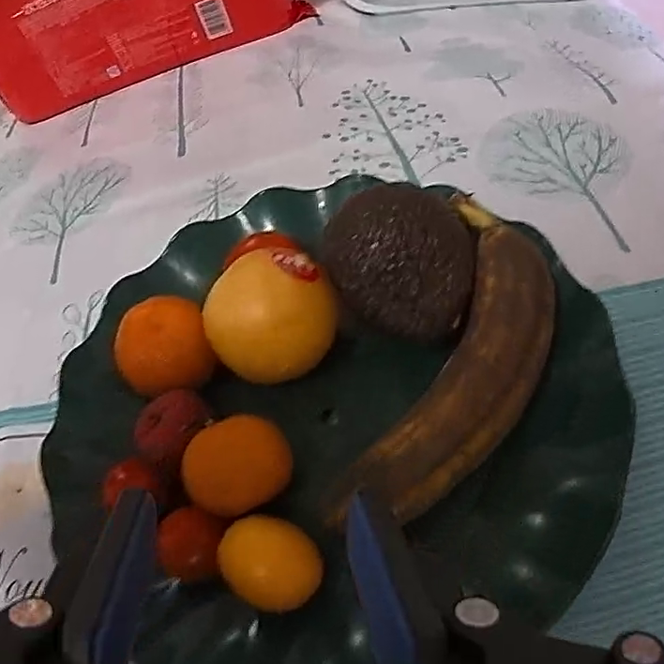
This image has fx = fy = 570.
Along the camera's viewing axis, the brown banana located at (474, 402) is 19 cm out.
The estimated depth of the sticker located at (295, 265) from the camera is 22 cm.
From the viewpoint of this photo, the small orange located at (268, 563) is 18 cm away.
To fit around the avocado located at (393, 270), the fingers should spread 6 cm.
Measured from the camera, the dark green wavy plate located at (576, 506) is 16 cm away.
